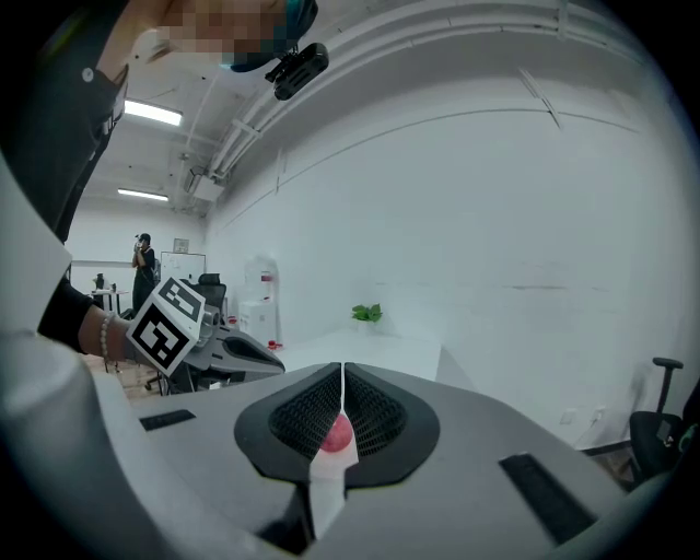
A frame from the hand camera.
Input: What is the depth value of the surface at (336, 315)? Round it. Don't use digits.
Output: One hundred sixteen centimetres
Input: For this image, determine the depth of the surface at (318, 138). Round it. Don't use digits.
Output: One hundred thirty-two centimetres
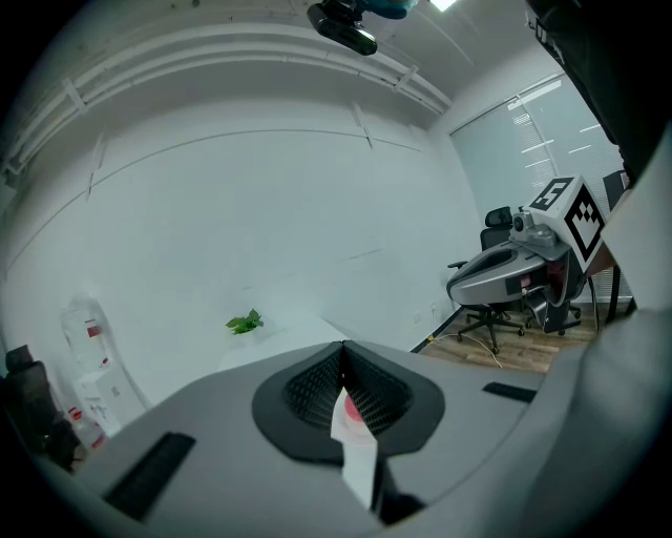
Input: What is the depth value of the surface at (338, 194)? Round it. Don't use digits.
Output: One hundred nine centimetres
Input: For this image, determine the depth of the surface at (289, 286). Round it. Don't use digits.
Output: Ninety-three centimetres
